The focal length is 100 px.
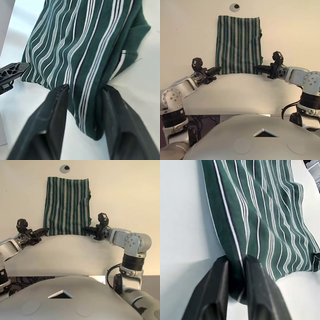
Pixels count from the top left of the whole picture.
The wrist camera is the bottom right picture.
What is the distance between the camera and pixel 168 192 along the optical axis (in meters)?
0.084

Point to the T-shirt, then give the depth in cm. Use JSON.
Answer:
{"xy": [266, 216], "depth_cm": 16.8}

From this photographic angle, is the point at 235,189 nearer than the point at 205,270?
No

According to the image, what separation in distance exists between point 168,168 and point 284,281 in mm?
186

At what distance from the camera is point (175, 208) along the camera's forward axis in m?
0.083

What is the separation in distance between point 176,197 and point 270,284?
98mm

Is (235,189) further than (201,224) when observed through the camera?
Yes

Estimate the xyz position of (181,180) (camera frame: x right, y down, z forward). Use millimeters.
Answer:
(-52, -53, 94)

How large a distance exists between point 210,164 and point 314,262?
0.275 metres

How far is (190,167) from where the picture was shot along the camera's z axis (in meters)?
0.104

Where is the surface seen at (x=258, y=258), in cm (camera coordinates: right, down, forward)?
(2.1, 2.2, 11.6)

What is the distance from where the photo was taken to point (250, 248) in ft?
0.371

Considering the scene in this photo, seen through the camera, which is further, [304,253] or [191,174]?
[304,253]

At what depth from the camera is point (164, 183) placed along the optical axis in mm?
83

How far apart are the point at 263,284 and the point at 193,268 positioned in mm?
53

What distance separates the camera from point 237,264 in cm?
8.0

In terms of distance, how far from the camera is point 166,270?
0.219 ft

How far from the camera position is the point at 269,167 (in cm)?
23.0
